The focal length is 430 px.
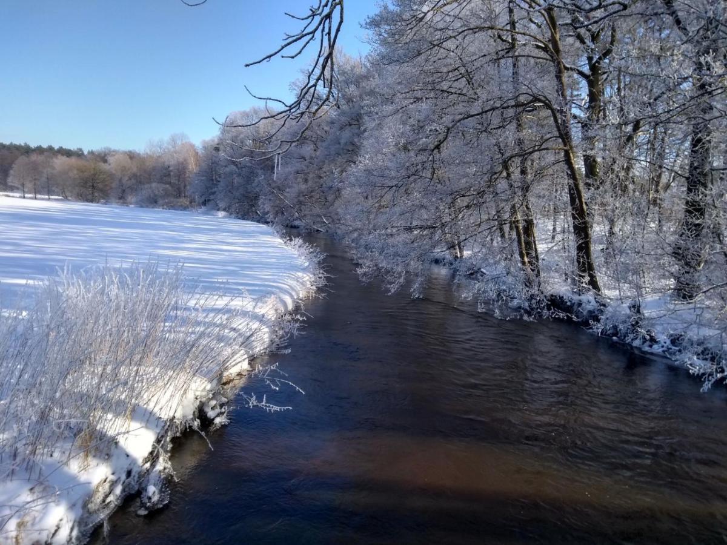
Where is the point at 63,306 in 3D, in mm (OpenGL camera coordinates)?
(-2595, -296, -3756)

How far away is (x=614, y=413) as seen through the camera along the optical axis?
603cm

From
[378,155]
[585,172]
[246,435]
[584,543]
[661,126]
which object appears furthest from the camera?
[378,155]

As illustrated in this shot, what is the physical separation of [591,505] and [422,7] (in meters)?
9.82

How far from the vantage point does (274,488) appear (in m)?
4.18

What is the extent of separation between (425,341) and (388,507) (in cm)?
481

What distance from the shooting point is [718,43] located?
4.38 m

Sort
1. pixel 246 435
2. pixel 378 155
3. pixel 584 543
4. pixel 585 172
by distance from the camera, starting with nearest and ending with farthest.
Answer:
pixel 584 543 → pixel 246 435 → pixel 585 172 → pixel 378 155

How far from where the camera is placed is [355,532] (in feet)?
12.2

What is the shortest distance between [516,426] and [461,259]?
627 cm

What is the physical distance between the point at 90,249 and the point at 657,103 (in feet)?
48.4

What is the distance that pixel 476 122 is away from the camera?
10047 mm

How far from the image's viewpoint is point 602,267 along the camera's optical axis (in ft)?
32.1

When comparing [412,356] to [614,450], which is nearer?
[614,450]

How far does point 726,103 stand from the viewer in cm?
451

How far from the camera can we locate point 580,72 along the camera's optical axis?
10.4 meters

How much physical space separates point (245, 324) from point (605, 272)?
7.75 m

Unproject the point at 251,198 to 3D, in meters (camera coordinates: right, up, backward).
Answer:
(-11.42, 7.58, -44.38)

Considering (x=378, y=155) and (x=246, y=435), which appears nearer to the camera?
(x=246, y=435)

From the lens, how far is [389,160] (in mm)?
12102

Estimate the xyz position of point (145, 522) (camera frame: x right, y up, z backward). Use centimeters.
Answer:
(-182, -209, -363)

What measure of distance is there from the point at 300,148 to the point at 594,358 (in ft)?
85.5

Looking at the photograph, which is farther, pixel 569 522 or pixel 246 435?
pixel 246 435
